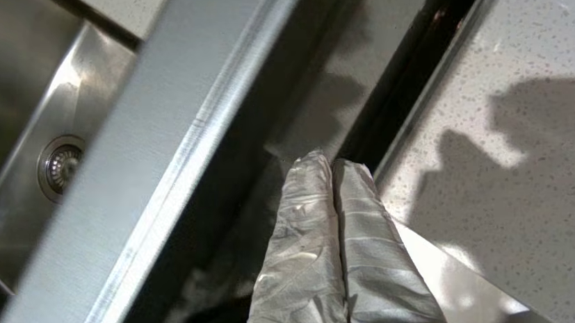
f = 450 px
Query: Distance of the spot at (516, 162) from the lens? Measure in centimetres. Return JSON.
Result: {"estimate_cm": 35.5}
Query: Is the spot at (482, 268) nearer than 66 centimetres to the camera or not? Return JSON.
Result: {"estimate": true}
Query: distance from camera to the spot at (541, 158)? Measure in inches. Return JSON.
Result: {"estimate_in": 13.8}
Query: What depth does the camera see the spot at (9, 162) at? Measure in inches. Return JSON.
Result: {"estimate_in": 30.2}
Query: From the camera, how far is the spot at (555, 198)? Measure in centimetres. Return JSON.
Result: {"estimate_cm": 34.3}
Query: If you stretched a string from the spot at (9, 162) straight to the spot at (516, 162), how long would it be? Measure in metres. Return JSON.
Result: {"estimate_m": 0.770}
